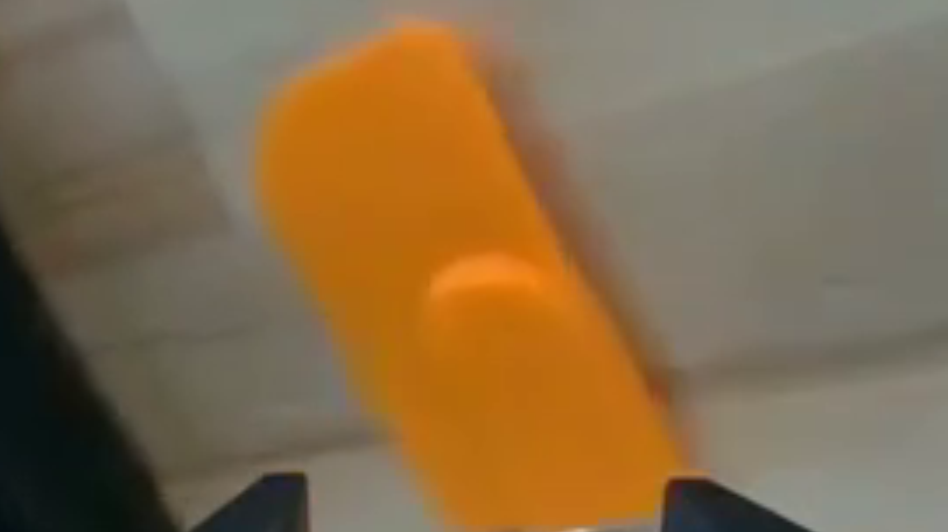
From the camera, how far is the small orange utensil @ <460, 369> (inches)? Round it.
Around 5 inches.
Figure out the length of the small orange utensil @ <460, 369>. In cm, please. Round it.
Around 6 centimeters.
